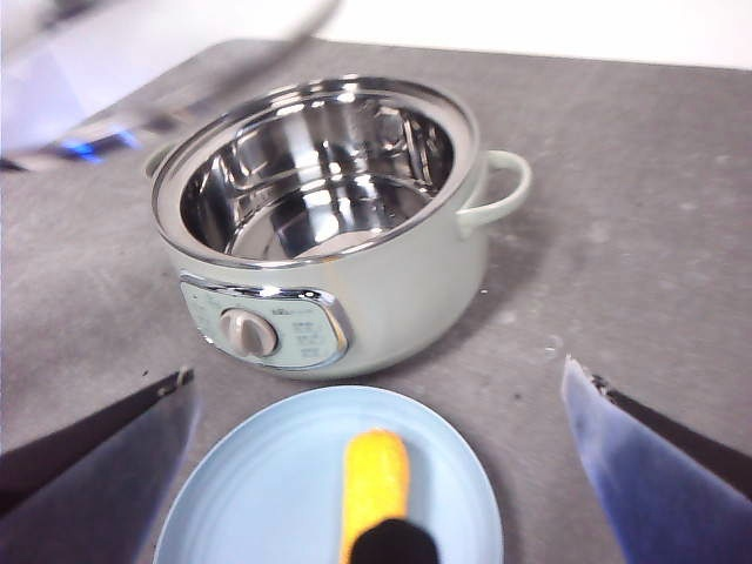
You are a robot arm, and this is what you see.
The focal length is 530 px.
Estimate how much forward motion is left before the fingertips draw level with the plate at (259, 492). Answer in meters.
around 0.158m
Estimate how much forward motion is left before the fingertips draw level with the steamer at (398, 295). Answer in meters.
around 0.196m
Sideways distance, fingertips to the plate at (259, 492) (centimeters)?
left 8.2cm
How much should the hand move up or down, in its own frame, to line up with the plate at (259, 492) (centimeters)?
down 18.3cm
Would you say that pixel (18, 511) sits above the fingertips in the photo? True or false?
false
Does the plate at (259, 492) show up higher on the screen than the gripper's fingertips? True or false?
false
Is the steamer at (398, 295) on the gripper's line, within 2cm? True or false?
false
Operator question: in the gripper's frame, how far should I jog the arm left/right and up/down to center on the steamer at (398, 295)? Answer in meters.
right 0.009m, down 0.059m
